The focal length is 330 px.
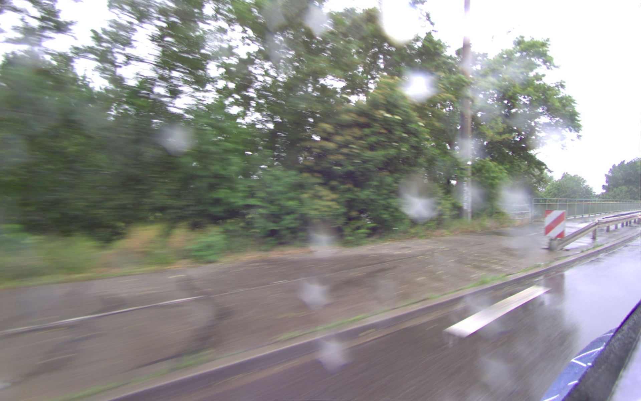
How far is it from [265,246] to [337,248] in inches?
76.8

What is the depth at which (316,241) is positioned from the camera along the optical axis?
28.5 ft

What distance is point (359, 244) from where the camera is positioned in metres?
9.23

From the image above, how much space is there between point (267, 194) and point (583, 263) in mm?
7512

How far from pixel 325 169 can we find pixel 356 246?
7.13 feet

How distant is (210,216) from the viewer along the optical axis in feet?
25.1

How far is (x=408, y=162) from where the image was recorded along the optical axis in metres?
10.4

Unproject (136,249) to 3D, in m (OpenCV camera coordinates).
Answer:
(-3.51, 0.99, 6.47)

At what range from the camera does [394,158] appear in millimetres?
9806

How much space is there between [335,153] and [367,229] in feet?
10.7

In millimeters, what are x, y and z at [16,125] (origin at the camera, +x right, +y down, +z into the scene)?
(-8229, -1877, 9106)

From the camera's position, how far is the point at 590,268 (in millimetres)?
7258

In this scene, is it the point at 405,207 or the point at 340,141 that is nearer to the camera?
the point at 340,141

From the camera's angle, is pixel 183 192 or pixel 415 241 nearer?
pixel 183 192

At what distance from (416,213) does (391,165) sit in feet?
11.7

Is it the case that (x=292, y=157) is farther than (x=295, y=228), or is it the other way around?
(x=292, y=157)

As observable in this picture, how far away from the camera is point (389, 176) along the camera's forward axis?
9.53 meters

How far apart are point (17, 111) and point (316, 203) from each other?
6.65m

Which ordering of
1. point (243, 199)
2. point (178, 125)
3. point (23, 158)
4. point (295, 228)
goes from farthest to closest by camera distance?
1. point (23, 158)
2. point (295, 228)
3. point (243, 199)
4. point (178, 125)

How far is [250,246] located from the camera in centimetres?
762

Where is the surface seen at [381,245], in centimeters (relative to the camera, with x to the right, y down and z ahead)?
(183, 132, 934)

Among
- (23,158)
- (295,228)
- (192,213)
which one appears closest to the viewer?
(192,213)

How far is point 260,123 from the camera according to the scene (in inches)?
434
